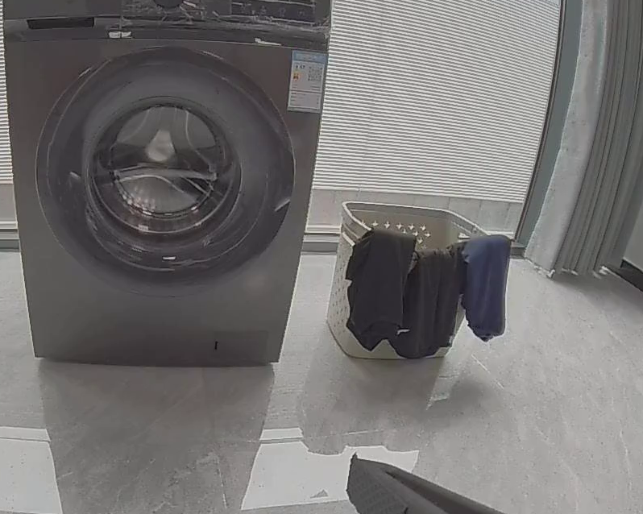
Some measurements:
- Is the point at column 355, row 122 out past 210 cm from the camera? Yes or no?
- No
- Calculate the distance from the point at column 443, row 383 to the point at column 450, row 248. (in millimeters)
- Around 343 mm
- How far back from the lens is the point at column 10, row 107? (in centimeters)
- Around 56.7 cm
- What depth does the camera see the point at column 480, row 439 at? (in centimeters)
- Around 95.6 cm
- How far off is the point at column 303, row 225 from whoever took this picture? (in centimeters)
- Around 87.7 cm
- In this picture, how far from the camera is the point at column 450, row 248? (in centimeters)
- Around 106.6 cm
